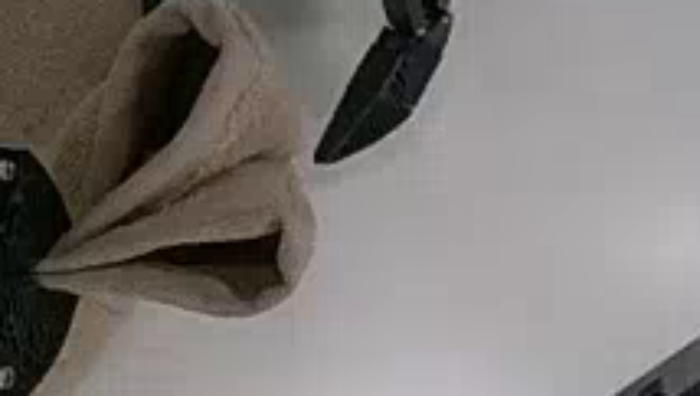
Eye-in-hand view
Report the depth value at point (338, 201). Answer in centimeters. Roughly 42.1 cm from the viewpoint.
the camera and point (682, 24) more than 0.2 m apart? Yep.
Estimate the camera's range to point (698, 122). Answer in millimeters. I'd estimate 628 mm.
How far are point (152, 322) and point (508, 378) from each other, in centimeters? Just about 27.7 cm.
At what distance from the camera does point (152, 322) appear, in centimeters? 35.8 cm or so.
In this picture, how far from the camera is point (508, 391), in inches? Estimated at 20.3 in.
